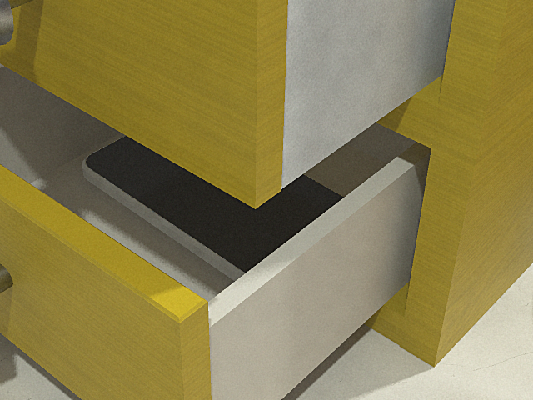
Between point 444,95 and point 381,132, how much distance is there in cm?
14.3

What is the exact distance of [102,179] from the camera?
433 millimetres

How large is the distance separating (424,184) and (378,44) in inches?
3.70

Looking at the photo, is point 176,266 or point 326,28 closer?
point 326,28

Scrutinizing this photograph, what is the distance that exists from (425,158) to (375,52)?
0.079m

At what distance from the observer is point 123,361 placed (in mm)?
299

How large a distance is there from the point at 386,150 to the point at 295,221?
75 mm

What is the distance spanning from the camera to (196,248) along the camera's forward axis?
0.398m

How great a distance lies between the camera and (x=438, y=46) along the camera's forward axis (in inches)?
12.51

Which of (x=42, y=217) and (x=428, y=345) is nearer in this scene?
(x=42, y=217)

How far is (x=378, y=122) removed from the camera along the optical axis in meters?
0.336

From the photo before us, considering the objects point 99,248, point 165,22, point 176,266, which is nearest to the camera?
point 165,22

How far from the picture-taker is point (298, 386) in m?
0.373

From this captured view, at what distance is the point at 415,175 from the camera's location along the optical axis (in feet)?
1.153

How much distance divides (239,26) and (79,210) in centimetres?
21.7

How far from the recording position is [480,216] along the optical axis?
34.3 centimetres

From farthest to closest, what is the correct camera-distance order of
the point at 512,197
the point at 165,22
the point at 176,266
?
the point at 176,266
the point at 512,197
the point at 165,22

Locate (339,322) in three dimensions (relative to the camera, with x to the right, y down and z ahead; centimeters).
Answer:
(2.9, 4.8, 35.6)

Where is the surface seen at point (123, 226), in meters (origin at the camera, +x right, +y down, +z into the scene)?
(-0.067, 0.012, 0.418)

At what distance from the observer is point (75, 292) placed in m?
0.298

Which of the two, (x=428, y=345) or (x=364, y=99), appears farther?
(x=428, y=345)

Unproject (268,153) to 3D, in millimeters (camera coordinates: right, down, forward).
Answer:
(1, -13, 258)
